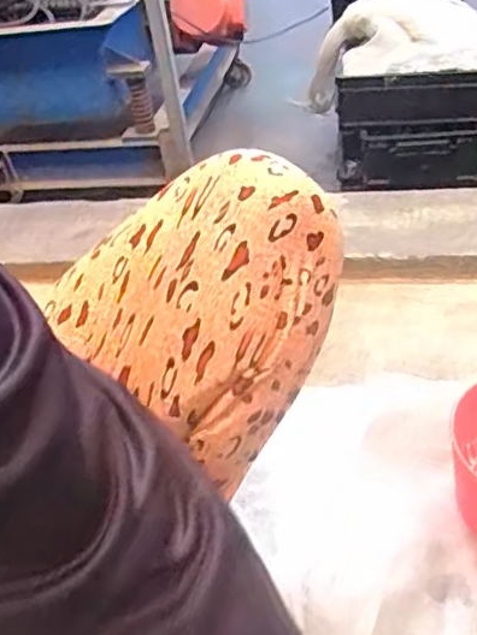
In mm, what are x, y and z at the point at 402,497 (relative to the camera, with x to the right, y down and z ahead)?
(146, 156, 642)

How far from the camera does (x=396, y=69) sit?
135.6cm

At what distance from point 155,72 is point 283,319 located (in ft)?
3.854

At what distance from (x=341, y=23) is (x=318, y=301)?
125.0 centimetres

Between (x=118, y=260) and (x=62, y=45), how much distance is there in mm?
1201

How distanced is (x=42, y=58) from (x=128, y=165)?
28.0 cm

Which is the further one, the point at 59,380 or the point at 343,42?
the point at 343,42

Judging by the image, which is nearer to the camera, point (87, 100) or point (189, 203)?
point (189, 203)

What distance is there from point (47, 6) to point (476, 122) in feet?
3.014

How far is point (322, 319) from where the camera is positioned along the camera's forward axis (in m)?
0.424

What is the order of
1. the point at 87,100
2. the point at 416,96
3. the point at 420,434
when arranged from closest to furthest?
the point at 420,434
the point at 416,96
the point at 87,100

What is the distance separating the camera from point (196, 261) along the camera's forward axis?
1.267 ft

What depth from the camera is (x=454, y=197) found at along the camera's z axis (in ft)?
4.024

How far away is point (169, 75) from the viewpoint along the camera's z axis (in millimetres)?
1443

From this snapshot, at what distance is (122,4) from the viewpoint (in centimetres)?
140.9

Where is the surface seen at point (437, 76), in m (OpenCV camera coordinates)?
(0.397, -0.481, 1.337)

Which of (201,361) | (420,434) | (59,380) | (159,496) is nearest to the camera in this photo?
(59,380)

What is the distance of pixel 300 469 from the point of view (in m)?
0.668

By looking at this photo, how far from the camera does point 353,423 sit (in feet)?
2.232

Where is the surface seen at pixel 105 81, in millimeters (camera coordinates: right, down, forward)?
(-276, -492, 1459)

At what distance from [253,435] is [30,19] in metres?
1.344

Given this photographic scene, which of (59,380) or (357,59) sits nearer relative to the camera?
(59,380)

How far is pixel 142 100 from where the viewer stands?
1.464 m
